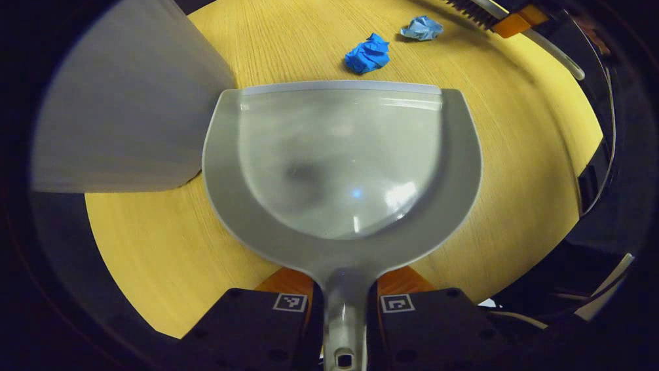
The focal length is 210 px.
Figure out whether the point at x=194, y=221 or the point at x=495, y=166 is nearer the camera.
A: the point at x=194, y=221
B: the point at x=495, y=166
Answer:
B
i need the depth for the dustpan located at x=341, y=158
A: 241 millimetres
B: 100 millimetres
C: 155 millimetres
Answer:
C
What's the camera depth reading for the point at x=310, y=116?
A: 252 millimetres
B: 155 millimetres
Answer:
B
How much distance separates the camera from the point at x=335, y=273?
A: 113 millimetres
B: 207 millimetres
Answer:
A
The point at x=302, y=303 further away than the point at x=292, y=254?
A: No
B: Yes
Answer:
A
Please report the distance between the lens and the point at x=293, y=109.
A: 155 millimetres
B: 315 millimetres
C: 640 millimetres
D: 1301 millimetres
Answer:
A
